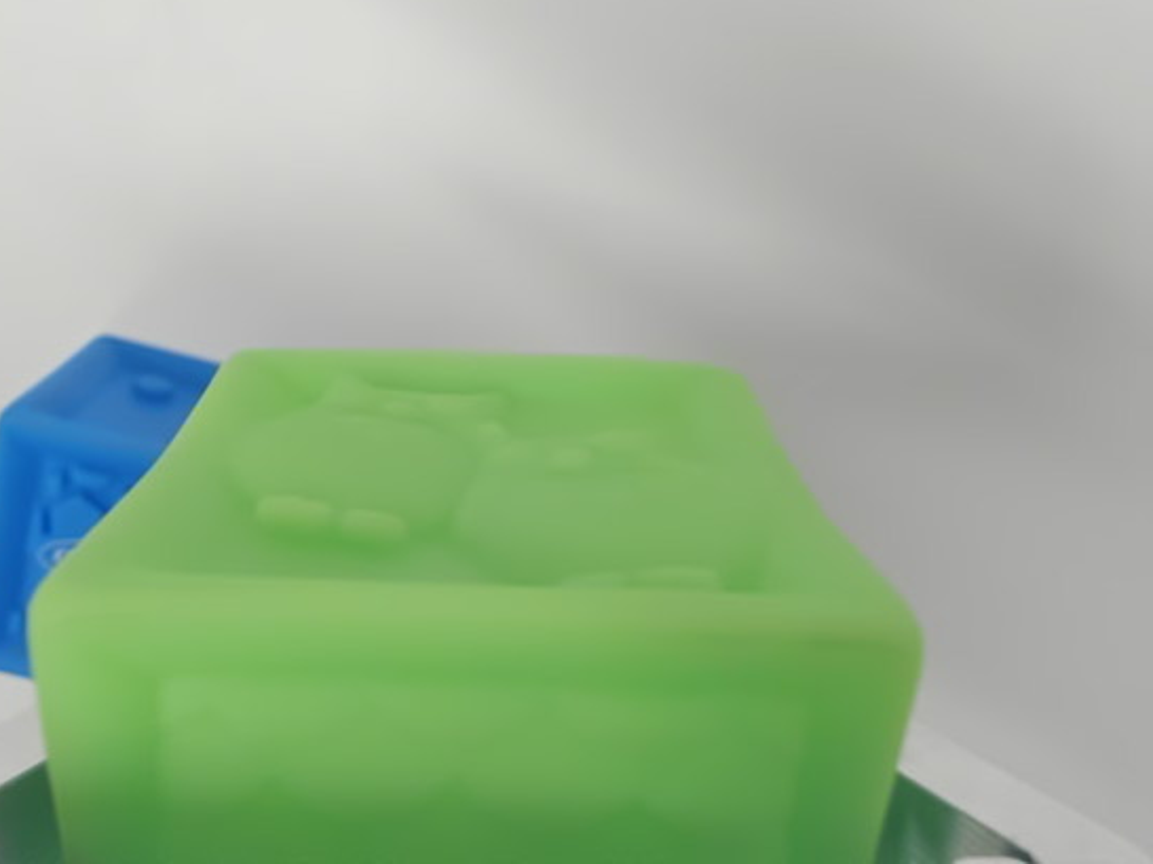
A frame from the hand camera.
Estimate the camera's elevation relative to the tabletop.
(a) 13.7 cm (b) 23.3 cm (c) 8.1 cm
(b) 23.3 cm

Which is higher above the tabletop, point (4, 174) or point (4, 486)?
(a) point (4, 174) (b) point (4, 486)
(b) point (4, 486)

